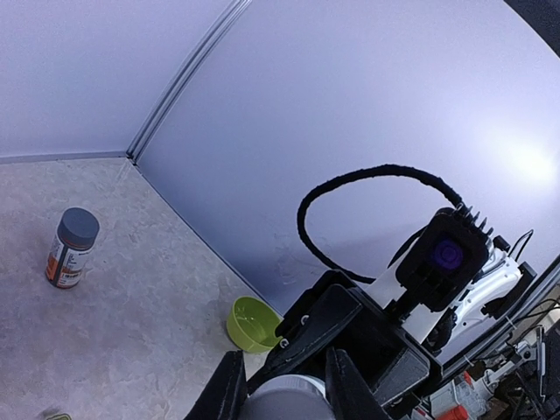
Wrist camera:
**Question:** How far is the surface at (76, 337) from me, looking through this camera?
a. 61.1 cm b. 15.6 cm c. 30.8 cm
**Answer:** c.

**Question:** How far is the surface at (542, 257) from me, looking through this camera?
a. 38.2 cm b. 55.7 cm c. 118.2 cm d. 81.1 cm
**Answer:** b.

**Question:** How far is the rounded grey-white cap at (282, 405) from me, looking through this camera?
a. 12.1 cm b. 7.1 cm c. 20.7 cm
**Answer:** b.

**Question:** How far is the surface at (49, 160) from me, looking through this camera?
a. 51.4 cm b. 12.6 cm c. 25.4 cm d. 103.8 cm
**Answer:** a.

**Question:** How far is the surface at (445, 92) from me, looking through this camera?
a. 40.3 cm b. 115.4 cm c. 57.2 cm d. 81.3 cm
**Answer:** c.

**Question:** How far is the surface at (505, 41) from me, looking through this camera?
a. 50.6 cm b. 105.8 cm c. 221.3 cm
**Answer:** a.

